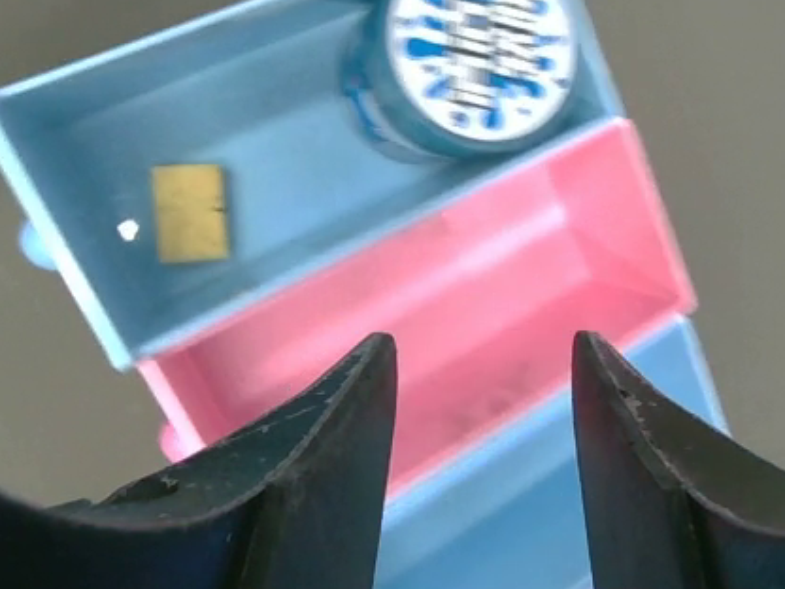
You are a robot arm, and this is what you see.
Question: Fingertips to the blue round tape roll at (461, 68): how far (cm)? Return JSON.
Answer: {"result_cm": 10.2}

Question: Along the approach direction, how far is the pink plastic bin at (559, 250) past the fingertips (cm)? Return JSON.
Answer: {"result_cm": 12.4}

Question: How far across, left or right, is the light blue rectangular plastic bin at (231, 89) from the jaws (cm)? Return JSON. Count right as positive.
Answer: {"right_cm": -9.1}

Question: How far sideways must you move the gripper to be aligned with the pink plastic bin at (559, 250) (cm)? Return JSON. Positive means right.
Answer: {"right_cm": 2.9}

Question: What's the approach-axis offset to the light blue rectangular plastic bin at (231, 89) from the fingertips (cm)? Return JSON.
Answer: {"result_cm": 12.8}

